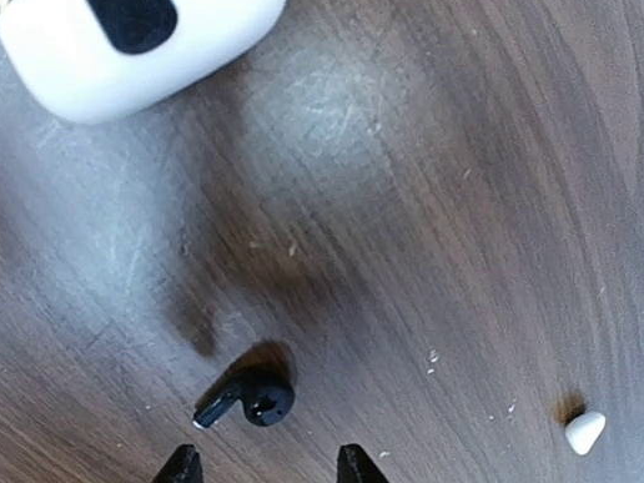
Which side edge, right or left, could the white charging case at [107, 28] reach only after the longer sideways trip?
right
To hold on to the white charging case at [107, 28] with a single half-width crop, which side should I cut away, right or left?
right
